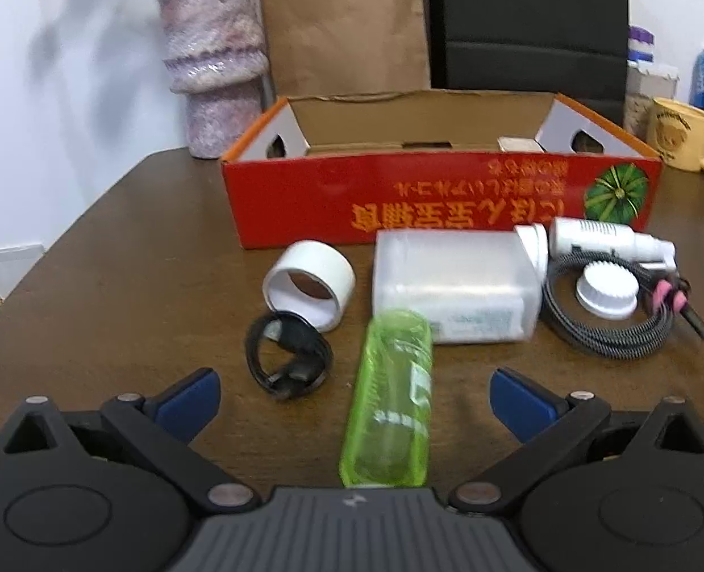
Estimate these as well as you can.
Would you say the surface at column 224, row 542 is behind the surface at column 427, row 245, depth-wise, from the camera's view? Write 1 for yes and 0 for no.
0

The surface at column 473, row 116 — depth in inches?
Around 17.9 inches

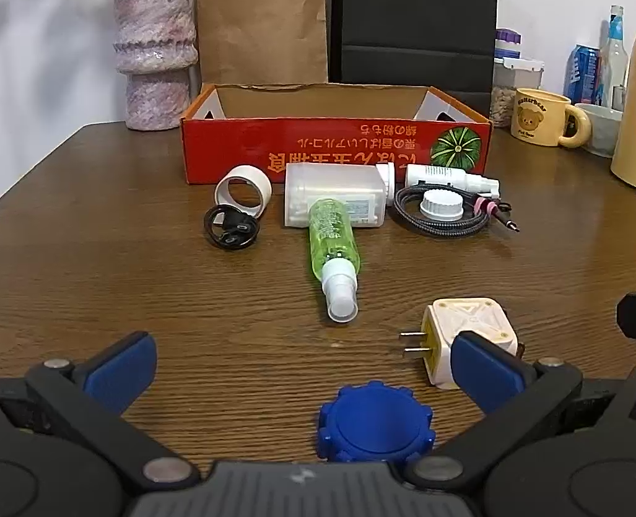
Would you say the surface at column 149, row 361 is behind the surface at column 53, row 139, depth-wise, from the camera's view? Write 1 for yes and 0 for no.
0

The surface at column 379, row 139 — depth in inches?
Around 18.1 inches

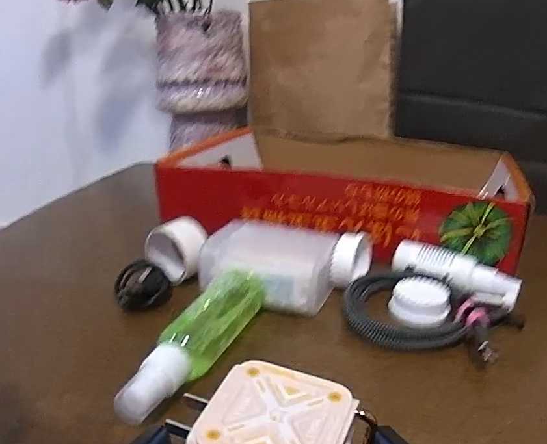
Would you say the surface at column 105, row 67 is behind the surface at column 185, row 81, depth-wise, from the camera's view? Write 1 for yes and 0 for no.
1

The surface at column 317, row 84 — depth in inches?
Around 25.8 inches

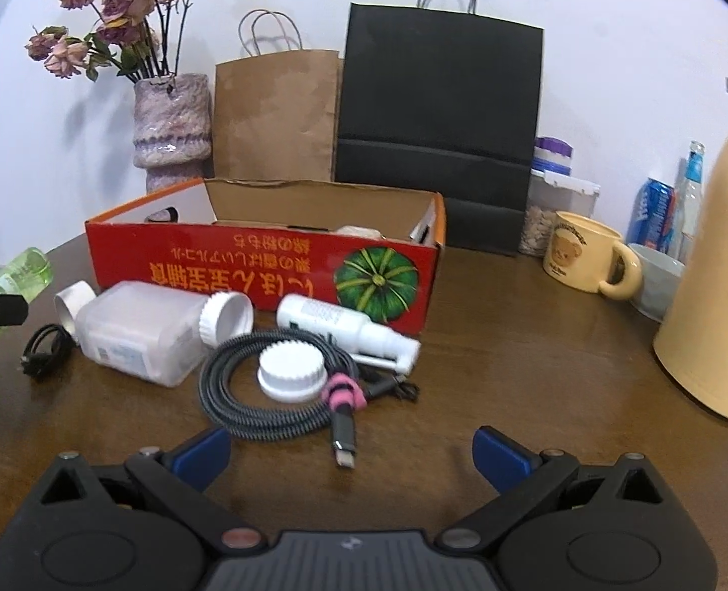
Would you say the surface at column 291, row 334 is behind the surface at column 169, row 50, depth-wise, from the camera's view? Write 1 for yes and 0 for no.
0

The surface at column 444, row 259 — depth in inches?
Around 17.3 inches

